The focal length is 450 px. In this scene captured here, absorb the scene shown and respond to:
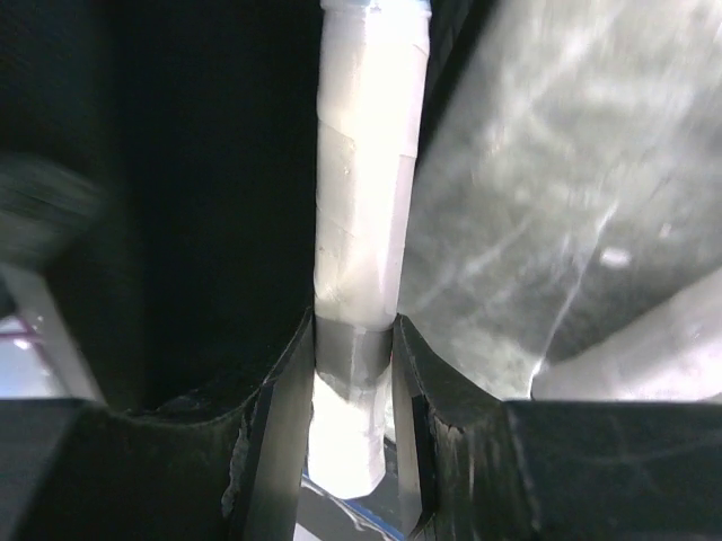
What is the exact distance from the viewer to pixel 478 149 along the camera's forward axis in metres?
0.143

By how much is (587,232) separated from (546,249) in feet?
0.044

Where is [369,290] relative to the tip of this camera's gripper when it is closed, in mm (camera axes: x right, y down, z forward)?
(5, -12, -24)

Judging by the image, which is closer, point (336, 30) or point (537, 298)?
point (336, 30)

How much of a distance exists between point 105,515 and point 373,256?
92mm

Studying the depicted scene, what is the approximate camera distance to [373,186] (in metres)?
0.114

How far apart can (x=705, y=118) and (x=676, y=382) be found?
0.070 meters

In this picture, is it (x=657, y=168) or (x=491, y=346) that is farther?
(x=491, y=346)

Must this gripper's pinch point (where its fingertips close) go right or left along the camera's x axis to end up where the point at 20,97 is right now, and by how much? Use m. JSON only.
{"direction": "left", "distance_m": 0.048}

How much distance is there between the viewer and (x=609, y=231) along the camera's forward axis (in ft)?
0.441

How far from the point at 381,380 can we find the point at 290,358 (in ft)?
0.160

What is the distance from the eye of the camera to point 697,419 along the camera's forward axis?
0.033m

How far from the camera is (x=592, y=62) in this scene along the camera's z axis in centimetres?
11.9

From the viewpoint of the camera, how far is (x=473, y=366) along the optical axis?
0.590ft

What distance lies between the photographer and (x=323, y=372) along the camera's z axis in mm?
138

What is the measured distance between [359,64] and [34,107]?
6.4cm

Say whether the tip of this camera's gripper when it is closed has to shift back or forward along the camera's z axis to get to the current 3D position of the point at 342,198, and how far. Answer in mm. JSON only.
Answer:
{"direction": "back", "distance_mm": 33}

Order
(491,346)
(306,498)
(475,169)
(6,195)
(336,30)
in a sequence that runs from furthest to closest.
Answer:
(306,498)
(491,346)
(475,169)
(336,30)
(6,195)

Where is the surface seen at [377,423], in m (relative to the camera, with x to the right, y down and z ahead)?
(0.003, 0.052, 0.149)

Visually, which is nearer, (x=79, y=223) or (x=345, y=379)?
(x=79, y=223)

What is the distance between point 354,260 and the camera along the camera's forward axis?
12.2cm

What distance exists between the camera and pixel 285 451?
0.090 m

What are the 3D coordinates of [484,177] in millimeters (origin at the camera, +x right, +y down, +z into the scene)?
(38, -30, 146)

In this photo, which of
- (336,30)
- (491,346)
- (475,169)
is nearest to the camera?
(336,30)

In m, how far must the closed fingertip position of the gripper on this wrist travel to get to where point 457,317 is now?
0.047

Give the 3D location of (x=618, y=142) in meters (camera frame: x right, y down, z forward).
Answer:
(0.070, -0.036, 0.124)
